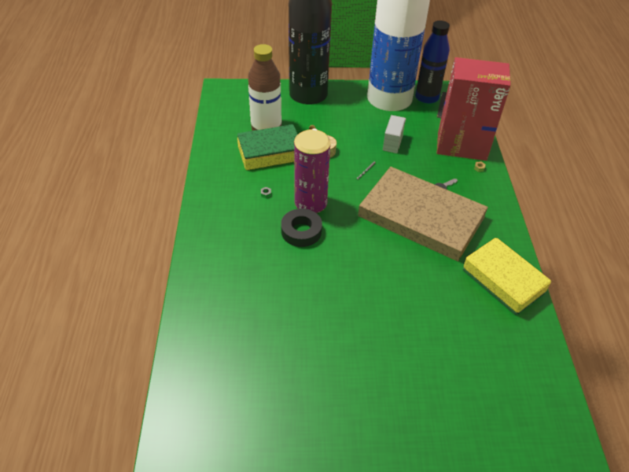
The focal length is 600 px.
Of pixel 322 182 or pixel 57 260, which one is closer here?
pixel 322 182

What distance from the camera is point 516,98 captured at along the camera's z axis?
2.29 meters

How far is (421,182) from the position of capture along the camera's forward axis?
38.57 inches

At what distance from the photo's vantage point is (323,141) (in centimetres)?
87.2

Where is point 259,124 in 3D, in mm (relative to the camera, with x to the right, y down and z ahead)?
(-99, -198, 1066)

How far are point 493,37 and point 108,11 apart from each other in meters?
1.69

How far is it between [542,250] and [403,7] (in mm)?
1043

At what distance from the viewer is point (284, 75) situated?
2.35m

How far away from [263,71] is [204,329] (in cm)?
44.2

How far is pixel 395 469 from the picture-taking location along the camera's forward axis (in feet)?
2.28

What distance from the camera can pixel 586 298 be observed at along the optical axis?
5.477ft

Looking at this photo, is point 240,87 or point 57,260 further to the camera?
point 57,260

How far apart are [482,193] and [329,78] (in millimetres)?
1466

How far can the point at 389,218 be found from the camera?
92.4 cm

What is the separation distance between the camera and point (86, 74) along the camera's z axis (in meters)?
2.32

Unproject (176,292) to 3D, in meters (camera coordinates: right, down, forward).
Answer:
(-0.197, 0.080, 0.853)

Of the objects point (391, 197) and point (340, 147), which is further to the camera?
point (340, 147)
